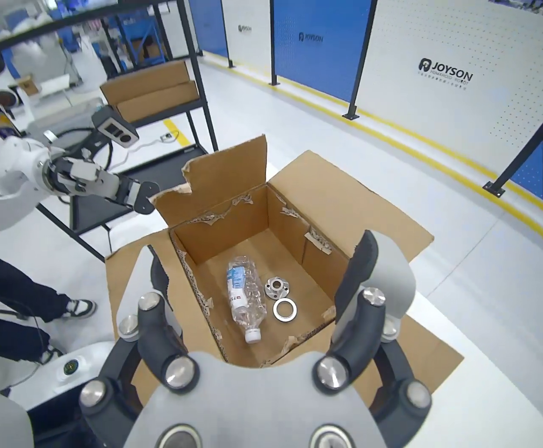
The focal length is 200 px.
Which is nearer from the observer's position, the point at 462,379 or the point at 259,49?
the point at 462,379

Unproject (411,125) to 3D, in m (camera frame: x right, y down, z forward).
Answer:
(1.346, -0.913, 1.832)

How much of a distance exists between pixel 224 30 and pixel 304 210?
419.9 centimetres

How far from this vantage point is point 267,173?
723mm

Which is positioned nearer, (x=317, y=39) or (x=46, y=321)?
(x=46, y=321)

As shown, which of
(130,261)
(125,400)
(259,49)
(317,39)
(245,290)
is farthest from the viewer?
(259,49)

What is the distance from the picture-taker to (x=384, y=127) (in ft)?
6.597

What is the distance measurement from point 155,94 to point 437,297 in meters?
1.559

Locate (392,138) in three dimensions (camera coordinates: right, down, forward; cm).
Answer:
(119.1, -81.4, 189.8)

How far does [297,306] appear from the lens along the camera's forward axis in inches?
17.05

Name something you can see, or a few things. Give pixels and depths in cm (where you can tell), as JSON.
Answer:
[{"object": "clear plastic bottle", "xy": [243, 292]}, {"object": "flat metal ring", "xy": [286, 309]}, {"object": "metal flange", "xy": [277, 287], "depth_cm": 46.0}]

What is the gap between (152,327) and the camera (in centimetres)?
7.0

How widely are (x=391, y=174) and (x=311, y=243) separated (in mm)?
1592

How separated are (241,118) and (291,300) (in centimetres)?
235.6

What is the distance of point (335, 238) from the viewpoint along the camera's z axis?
13.61 inches

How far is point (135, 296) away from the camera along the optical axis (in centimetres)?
8.3

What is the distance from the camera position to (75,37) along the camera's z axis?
8.077ft

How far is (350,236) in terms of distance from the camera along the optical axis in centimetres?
34.1
